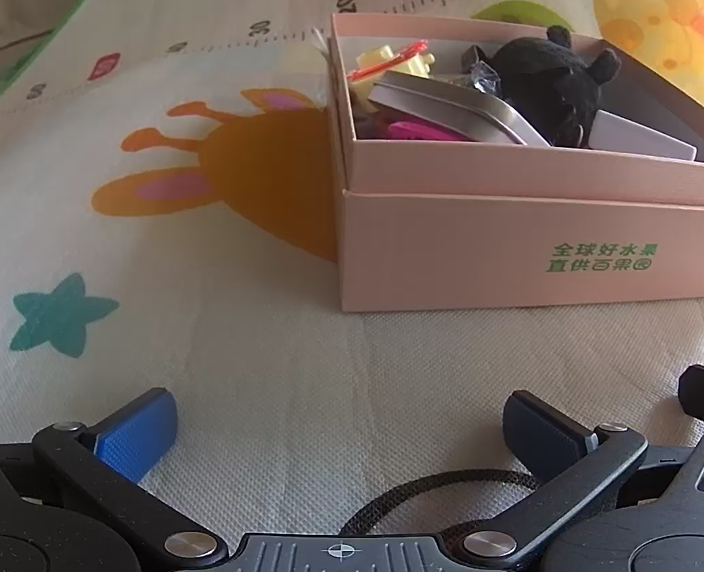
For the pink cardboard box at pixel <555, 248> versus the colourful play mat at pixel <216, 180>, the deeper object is the colourful play mat.
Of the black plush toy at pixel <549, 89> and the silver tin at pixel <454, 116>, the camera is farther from the black plush toy.
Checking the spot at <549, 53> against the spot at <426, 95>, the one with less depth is the spot at <426, 95>.
